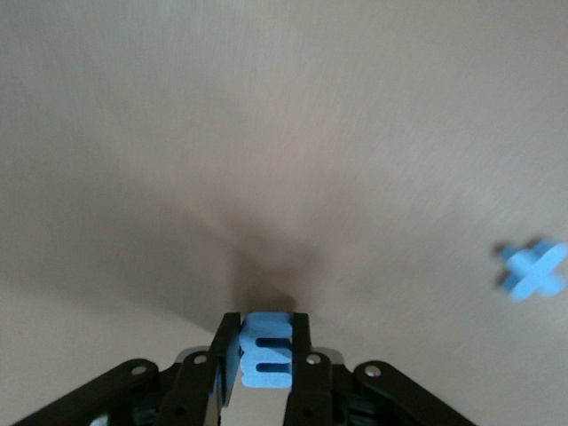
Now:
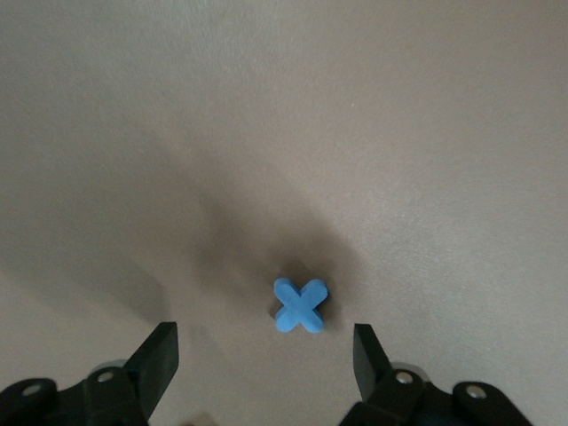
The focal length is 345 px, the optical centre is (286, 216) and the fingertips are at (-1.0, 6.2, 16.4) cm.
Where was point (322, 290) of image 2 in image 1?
[561, 250]
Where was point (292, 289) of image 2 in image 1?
[528, 257]
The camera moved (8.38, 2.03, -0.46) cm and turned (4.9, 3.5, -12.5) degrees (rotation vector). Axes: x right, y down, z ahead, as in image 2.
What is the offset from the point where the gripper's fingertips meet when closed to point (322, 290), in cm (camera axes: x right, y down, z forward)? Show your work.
Same point in image 1: (561, 250)
Lens distortion: small
With the camera's turn undone = (561, 250) rotated by (-4.9, -3.5, 12.5) degrees = (517, 333)
Parallax in x = 517 − 322 = 195 px
Pixels from centre = 517 − 286 = 231 px
Depth = (focal length × move right − pixels from centre × move ahead) / parallax = (345 × 8.38 − 231 × (-0.46)) / 195 = (2891.1 − (-106.26)) / 195 = 2997.36 / 195 = 15.4 cm
Right of the camera = (x − centre x) × depth / focal length = (322 − 286) × 15.4 / 345 = 1.6 cm
Down from the camera = (y − centre y) × depth / focal length = (290 − 216) × 15.4 / 345 = 3.3 cm
From the fingertips = (right, down, depth) − fingertips = (1.6, 3.3, 15.4) − (-1.0, 6.2, 16.4) = (2.6, -2.9, -1.0) cm
Between the fingers? no
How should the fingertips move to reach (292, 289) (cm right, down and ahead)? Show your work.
Same point in image 1: (528, 257)
Lens distortion: small
With the camera's turn undone = (528, 257) rotated by (-4.9, -3.5, 12.5) degrees = (485, 333)
Parallax in x = 485 − 292 = 193 px
Pixels from centre = 485 − 286 = 199 px
Depth = (focal length × move right − pixels from centre × move ahead) / parallax = (345 × 8.38 − 199 × (-0.46)) / 193 = (2891.1 − (-91.54)) / 193 = 2982.64 / 193 = 15.5 cm
Right of the camera = (x − centre x) × depth / focal length = (292 − 286) × 15.5 / 345 = 0.3 cm
Down from the camera = (y − centre y) × depth / focal length = (289 − 216) × 15.5 / 345 = 3.3 cm
From the fingertips = (right, down, depth) − fingertips = (0.3, 3.3, 15.5) − (-1.0, 6.2, 16.4) = (1.3, -2.9, -0.9) cm
Between the fingers? no
